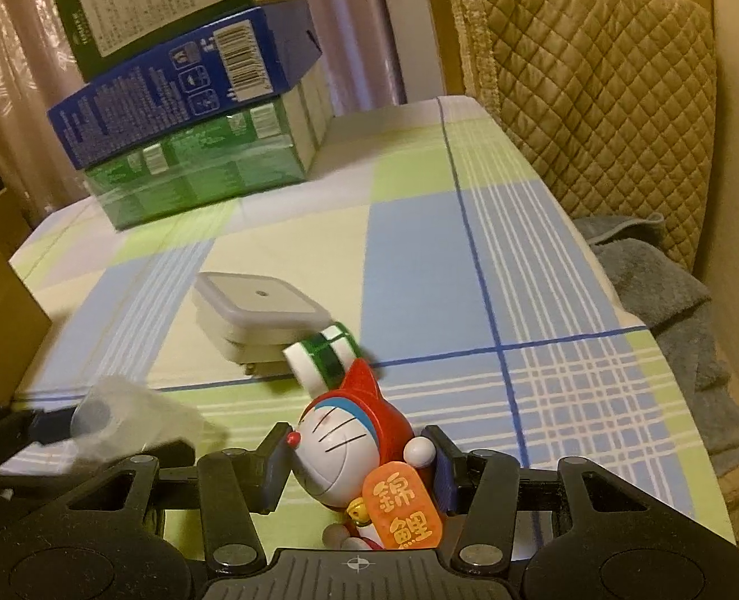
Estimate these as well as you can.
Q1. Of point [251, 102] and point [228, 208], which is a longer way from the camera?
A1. point [228, 208]

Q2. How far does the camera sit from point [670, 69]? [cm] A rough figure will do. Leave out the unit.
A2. 42

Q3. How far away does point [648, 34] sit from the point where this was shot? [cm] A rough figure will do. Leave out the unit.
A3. 40

